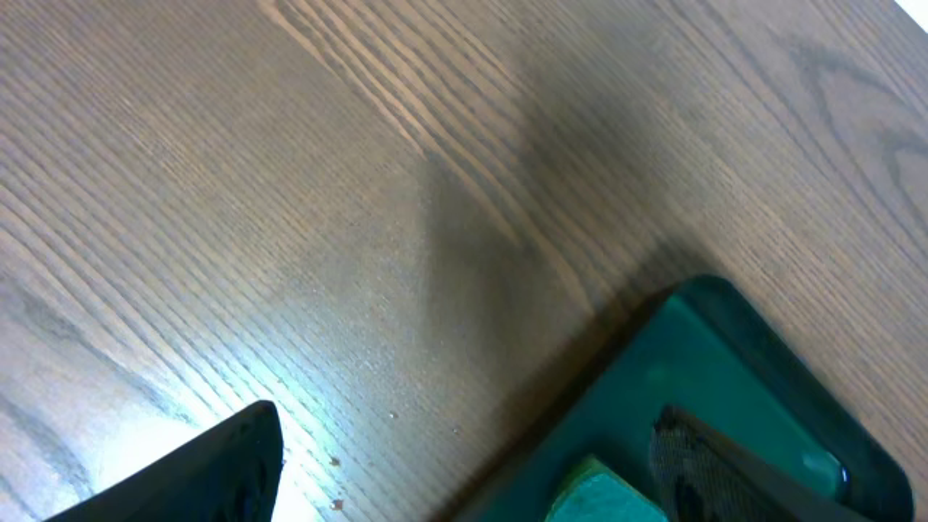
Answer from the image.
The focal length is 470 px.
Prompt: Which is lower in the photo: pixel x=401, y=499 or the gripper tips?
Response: pixel x=401, y=499

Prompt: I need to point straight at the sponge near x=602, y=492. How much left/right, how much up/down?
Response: right by 0.069 metres, down by 0.136 metres

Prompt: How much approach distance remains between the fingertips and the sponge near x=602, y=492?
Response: about 0.090 metres

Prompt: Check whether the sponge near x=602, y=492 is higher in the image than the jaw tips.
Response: no

